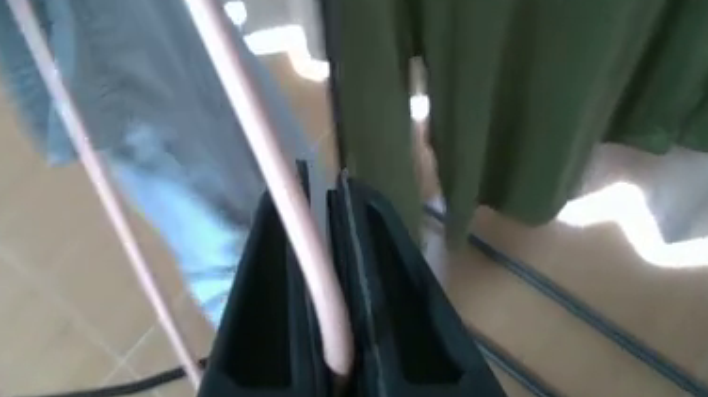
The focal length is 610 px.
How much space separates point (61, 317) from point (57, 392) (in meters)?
0.153

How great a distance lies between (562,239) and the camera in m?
1.152

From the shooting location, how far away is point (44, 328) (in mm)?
1183

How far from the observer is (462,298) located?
113.1 cm

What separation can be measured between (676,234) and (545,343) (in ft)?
0.960

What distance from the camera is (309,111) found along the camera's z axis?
1389 millimetres

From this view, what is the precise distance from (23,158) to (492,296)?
1.087 metres

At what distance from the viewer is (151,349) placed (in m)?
1.143

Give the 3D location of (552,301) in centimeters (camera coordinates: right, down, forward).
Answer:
(34.1, 18.1, 110.7)

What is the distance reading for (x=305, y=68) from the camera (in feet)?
4.712

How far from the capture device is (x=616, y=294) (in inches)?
43.32

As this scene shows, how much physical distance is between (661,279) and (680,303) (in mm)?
48

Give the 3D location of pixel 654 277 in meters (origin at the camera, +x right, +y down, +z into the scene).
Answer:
(0.506, 0.136, 1.105)

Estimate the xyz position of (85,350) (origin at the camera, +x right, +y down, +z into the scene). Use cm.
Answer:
(-53.4, 30.4, 115.4)

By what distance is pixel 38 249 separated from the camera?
126.2 centimetres

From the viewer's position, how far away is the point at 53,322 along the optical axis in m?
1.185
